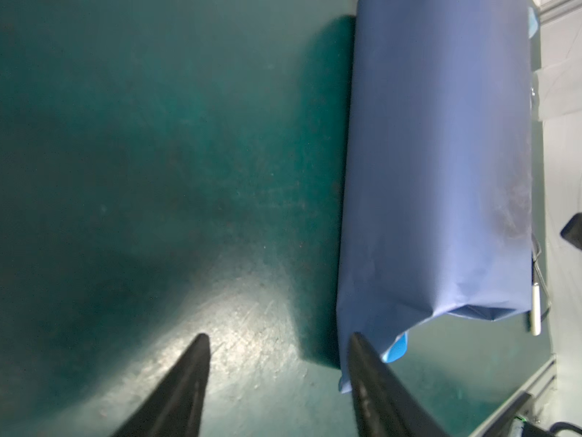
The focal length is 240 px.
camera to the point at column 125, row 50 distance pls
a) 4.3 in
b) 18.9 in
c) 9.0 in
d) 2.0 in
a

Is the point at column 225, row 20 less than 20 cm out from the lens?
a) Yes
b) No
a

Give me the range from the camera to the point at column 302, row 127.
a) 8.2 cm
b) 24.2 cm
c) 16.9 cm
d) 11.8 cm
c

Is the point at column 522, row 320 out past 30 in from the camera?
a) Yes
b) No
b

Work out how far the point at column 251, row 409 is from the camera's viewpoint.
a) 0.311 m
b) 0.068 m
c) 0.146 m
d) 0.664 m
c

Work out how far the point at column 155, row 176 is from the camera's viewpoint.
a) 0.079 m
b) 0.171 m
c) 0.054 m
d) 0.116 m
d

